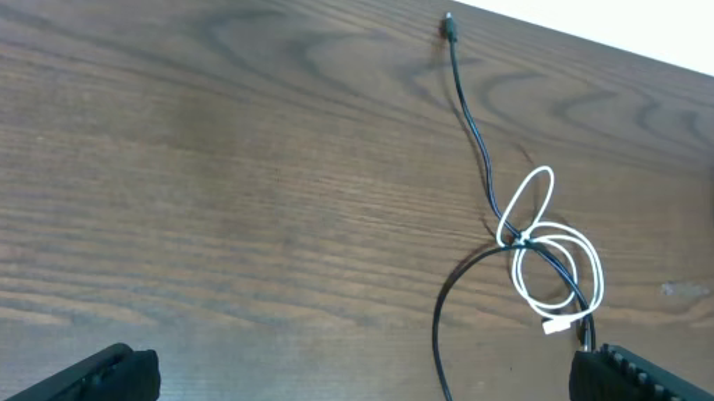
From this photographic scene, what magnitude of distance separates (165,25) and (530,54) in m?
0.393

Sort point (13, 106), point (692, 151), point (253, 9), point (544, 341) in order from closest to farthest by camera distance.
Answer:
1. point (13, 106)
2. point (253, 9)
3. point (544, 341)
4. point (692, 151)

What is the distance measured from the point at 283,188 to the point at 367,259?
0.325 feet

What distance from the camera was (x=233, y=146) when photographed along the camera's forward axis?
394 millimetres

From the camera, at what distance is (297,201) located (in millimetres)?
403

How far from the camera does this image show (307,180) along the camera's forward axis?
1.344 feet

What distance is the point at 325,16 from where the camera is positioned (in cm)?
44.7

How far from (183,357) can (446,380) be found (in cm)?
23.4

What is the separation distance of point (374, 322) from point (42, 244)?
268 mm

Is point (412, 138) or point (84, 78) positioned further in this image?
point (412, 138)

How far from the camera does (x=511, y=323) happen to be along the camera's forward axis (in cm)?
45.2

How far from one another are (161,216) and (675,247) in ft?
1.930

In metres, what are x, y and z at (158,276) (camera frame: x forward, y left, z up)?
(0.355, 0.155, -0.059)

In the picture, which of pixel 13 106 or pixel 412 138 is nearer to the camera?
pixel 13 106

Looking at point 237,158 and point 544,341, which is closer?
point 237,158

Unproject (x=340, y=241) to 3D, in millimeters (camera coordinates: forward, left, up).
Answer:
(409, 14, -37)

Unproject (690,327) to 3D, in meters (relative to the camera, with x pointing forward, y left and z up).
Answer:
(0.535, -0.409, -0.156)

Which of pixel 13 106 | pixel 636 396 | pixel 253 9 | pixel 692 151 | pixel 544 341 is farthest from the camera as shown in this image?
pixel 692 151

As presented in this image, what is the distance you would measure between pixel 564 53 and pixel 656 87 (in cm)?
15.7

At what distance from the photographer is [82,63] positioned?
36.7 centimetres

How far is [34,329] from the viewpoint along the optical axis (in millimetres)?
322

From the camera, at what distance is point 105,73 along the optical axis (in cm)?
37.1

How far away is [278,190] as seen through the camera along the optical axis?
1.310 feet
